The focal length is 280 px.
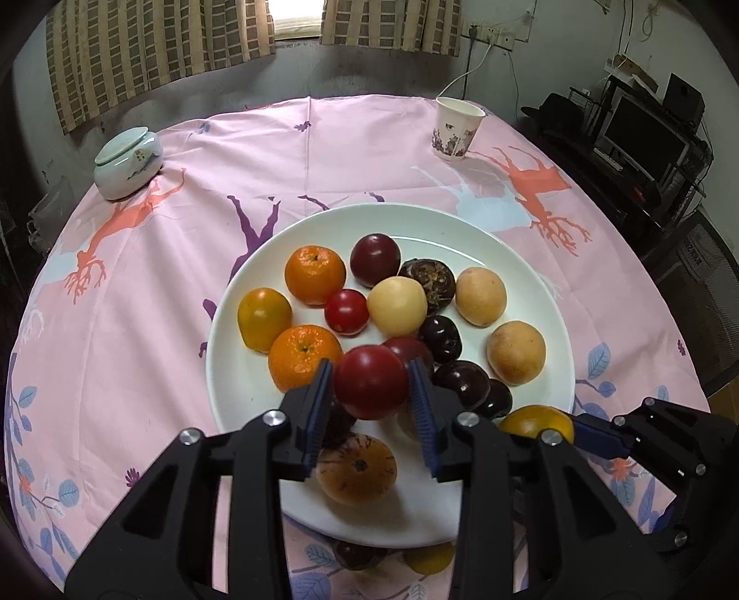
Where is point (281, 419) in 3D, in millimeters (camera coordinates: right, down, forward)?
(-26, 38, 76)

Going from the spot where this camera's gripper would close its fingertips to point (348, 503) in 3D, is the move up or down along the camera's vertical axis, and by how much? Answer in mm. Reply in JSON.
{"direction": "down", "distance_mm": 73}

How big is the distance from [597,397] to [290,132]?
523 mm

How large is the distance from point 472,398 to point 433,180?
27.4 cm

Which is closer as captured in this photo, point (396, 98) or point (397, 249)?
point (397, 249)

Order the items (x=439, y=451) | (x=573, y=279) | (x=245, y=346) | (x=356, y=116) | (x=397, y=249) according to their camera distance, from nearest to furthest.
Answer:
(x=439, y=451)
(x=245, y=346)
(x=397, y=249)
(x=573, y=279)
(x=356, y=116)

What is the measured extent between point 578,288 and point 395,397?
257mm

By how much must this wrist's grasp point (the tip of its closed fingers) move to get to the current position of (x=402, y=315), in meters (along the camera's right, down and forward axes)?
(0.020, -0.021, 0.041)

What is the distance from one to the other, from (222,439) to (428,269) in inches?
6.78

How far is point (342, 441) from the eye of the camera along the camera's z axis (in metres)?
0.129

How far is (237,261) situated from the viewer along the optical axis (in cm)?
24.0

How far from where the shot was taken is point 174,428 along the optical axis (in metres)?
0.151

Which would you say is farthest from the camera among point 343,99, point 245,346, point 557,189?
point 343,99

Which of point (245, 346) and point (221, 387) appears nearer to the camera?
point (221, 387)

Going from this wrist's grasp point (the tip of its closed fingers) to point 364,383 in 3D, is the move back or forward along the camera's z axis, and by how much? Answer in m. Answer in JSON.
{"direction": "back", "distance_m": 0.032}

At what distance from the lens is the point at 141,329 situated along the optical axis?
0.622 feet

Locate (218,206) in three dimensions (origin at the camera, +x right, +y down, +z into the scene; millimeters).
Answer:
(-172, -99, 279)

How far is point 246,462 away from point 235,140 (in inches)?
18.46

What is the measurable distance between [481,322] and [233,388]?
0.583ft

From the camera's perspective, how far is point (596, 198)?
699 mm

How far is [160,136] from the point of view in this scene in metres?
0.418

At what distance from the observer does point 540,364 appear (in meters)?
0.167

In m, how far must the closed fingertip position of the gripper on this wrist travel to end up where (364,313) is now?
0.059

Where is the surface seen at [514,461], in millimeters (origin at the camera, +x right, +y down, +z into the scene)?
(41, 47, 61)

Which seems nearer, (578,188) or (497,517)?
(497,517)

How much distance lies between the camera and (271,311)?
0.170 metres

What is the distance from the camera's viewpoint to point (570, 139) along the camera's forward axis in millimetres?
759
